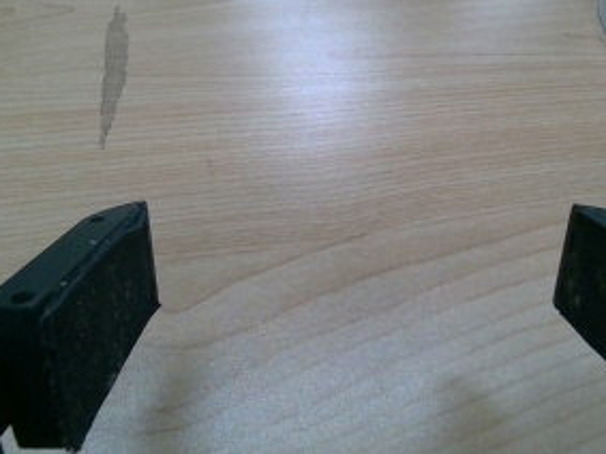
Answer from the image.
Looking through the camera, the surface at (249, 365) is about 11.7 cm away.
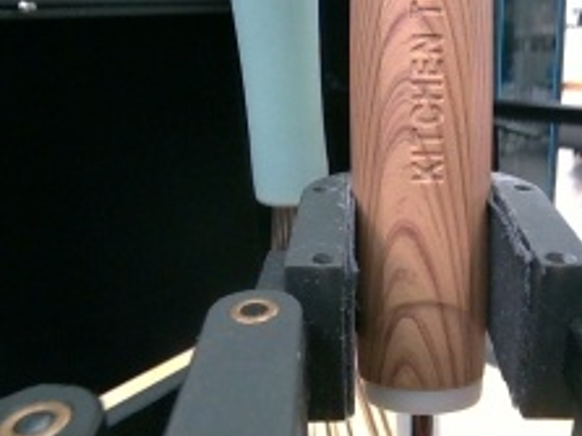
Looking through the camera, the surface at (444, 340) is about 9.2 cm away.
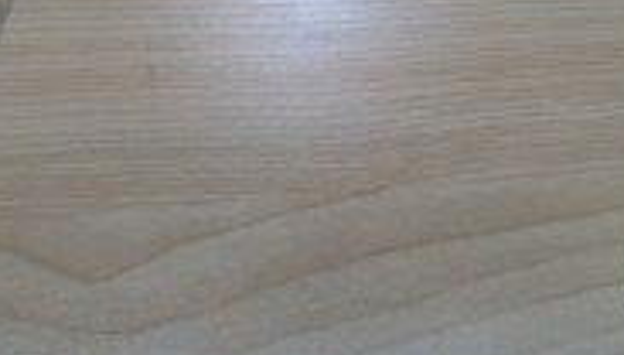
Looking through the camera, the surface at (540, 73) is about 18.0 cm away.
